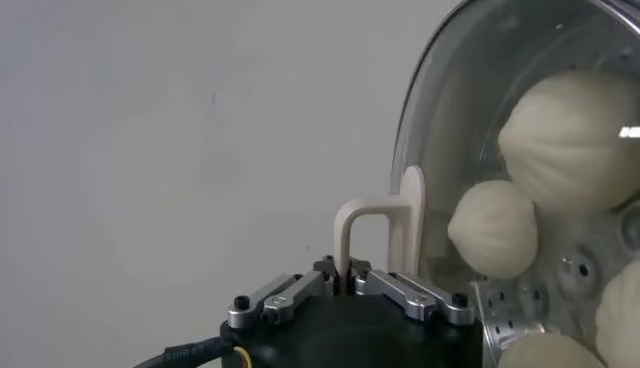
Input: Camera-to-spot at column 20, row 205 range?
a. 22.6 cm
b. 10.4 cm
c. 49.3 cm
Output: c.
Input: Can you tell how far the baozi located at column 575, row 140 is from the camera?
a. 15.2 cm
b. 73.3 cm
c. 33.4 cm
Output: a.
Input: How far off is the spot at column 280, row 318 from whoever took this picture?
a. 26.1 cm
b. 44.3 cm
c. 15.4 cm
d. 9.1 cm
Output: c.
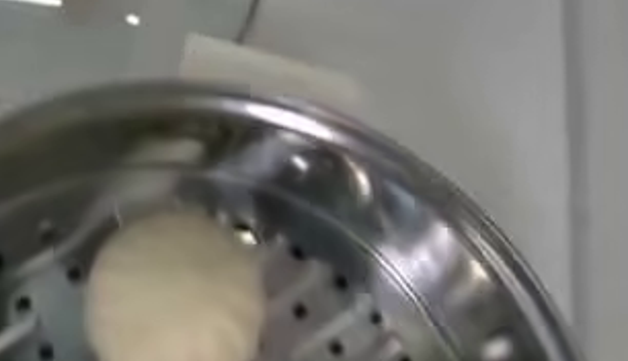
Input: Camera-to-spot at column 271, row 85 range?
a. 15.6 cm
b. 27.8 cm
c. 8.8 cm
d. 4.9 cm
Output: b.
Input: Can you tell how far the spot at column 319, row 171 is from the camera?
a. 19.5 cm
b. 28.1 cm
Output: b.
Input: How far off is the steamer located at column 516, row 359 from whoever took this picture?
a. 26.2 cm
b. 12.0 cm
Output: a.
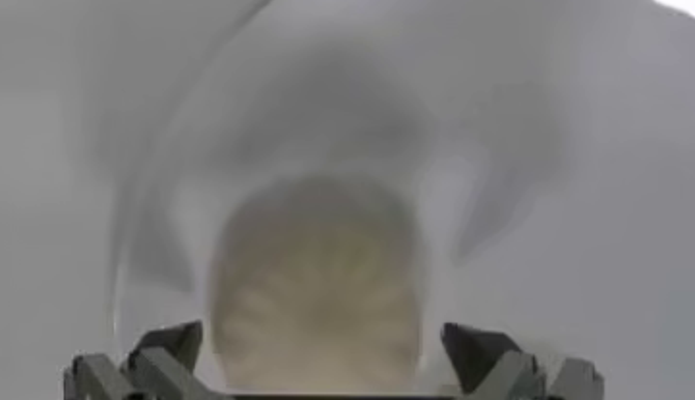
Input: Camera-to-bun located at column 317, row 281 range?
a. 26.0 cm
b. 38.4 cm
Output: a.
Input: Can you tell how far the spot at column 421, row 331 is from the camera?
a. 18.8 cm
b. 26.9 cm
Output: b.
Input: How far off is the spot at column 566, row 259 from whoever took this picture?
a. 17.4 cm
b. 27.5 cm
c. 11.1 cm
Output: b.
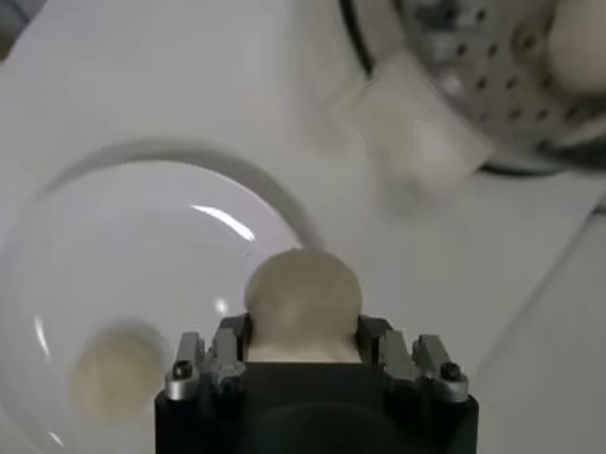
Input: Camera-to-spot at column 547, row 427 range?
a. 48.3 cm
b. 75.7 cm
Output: a.
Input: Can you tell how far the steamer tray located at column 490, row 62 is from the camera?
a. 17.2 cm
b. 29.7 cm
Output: b.
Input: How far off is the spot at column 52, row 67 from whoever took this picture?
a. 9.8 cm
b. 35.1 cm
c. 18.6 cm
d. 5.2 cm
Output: b.
